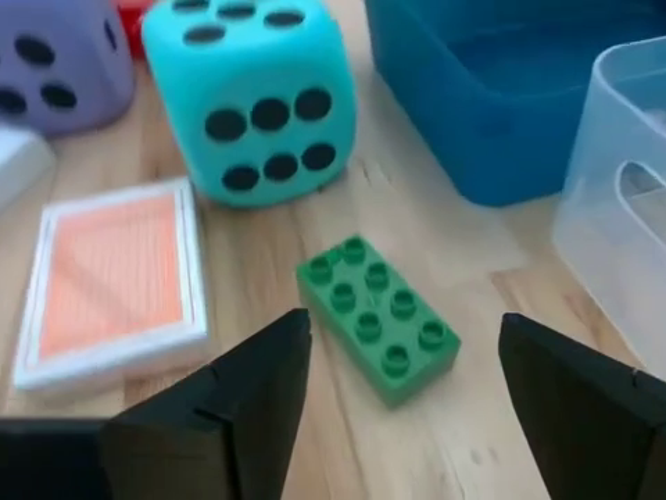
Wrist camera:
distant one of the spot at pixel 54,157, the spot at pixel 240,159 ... spot at pixel 54,157
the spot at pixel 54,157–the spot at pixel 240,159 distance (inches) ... 5.2
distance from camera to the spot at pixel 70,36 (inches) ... 9.6
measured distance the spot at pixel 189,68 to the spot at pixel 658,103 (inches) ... 7.7
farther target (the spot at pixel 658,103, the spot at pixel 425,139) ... spot at pixel 425,139
